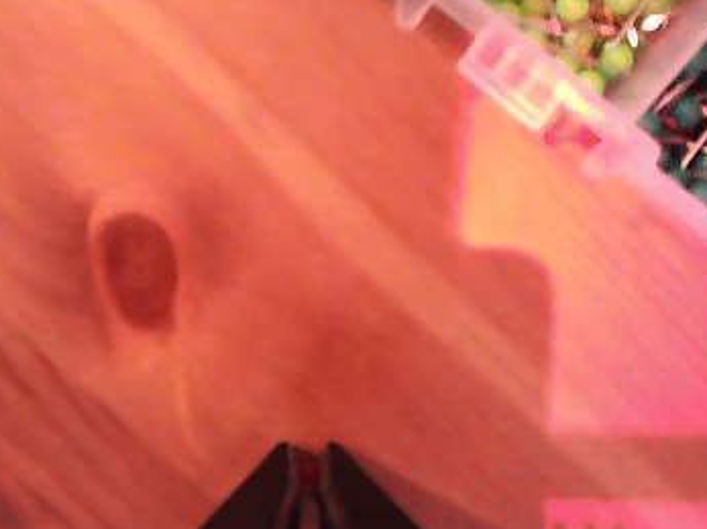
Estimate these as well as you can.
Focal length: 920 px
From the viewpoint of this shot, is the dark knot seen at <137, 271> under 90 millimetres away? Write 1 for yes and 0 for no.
0
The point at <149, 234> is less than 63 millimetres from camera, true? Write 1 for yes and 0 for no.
0
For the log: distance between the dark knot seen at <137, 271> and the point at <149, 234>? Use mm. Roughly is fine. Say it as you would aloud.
five millimetres
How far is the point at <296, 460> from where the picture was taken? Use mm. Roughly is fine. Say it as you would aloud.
one hundred thirty millimetres
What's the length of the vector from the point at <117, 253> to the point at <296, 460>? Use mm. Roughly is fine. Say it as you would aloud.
thirty-nine millimetres
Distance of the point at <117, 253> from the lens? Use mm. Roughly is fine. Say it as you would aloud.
one hundred twenty-six millimetres
